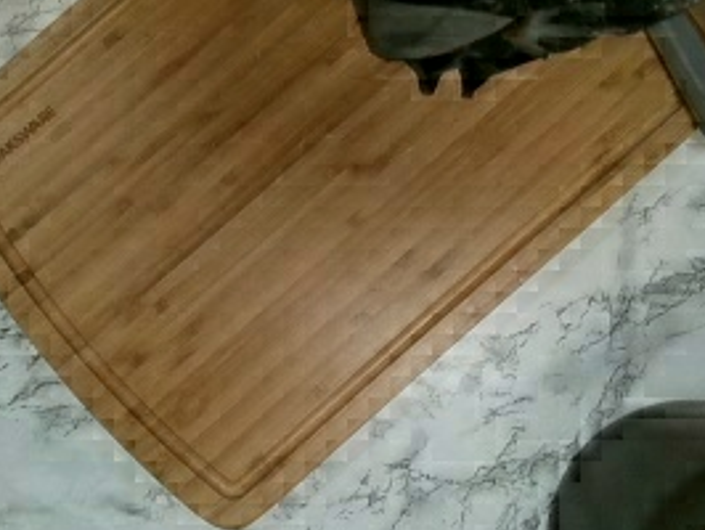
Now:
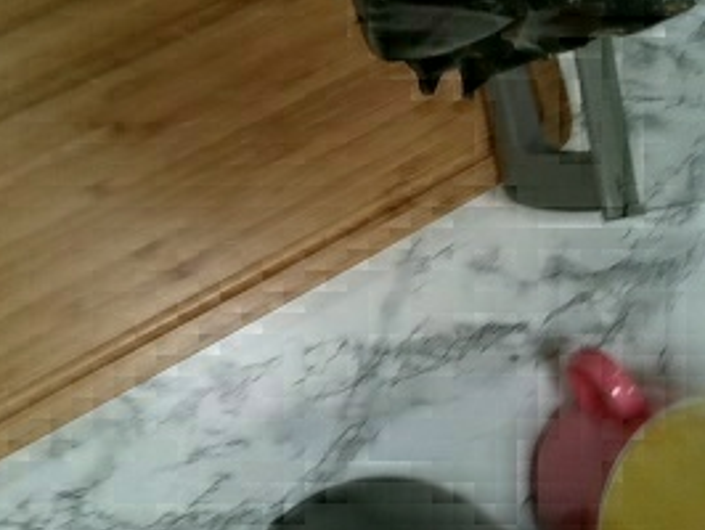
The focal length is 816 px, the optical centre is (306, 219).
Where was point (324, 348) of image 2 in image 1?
[575, 306]
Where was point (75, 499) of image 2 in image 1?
[404, 468]
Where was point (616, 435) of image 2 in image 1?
out of view
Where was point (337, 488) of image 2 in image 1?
[622, 421]
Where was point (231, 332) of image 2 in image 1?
[490, 311]
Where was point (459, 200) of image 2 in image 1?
[663, 152]
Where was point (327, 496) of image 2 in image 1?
[615, 432]
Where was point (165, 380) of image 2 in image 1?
[448, 360]
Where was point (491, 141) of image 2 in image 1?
[679, 94]
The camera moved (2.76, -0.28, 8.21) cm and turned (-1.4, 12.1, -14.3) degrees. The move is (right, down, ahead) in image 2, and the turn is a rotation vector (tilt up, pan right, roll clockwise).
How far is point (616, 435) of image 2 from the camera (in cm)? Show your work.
In image 1: out of view, so can't triangulate
Depth by eye ≈ 35.3 cm
